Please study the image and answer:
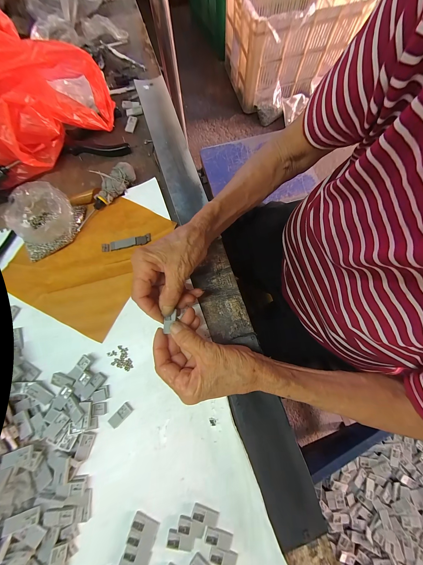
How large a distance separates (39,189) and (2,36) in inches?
8.09

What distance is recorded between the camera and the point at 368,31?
6.74 inches

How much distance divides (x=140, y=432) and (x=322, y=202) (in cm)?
35.9

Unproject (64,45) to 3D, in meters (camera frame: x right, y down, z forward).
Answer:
(-0.197, -0.318, 0.290)

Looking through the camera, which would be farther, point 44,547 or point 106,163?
point 106,163

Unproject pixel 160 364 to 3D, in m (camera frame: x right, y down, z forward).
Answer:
(-0.051, 0.083, 0.196)

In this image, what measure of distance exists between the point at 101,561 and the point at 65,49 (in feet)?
2.049

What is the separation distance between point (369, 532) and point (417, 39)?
0.622 m

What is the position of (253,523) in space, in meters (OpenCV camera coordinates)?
(0.046, 0.259, 0.197)

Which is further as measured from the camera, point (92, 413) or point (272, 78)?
point (272, 78)

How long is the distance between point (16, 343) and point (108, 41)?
1.868 ft

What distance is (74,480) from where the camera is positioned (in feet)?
0.701

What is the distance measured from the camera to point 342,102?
20.5 centimetres

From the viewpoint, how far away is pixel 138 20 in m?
0.439

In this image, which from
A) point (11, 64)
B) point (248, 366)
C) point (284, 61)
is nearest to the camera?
point (248, 366)

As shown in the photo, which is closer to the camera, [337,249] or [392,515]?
[337,249]

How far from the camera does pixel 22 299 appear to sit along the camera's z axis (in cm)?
27.7

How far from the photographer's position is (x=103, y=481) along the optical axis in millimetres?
217

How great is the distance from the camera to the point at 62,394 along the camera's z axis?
0.236 m

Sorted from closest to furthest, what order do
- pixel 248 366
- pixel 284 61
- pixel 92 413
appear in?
pixel 248 366, pixel 92 413, pixel 284 61

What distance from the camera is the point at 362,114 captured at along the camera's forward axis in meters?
0.196

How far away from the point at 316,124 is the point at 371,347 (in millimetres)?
264

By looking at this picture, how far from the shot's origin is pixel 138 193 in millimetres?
315
